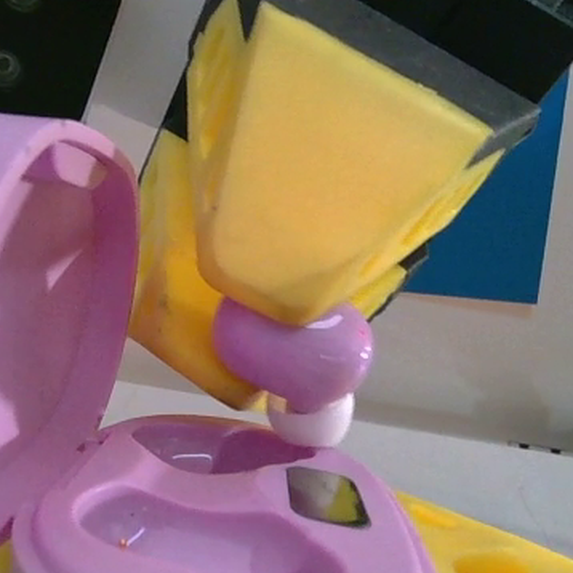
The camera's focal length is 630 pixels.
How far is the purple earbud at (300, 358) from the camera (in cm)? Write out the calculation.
Actual size: about 1.9 cm
Opposite edges: (216, 354), (370, 362)
Size in pixels = sqrt((370 - 216)^2 + (362 - 354)^2) = 154 px
Distance from the camera = focal length * actual size / size in pixels = 630 * 1.9 / 154 = 7.8 cm
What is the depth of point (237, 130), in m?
0.08
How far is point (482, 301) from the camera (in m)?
0.67
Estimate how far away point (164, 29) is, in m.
0.15
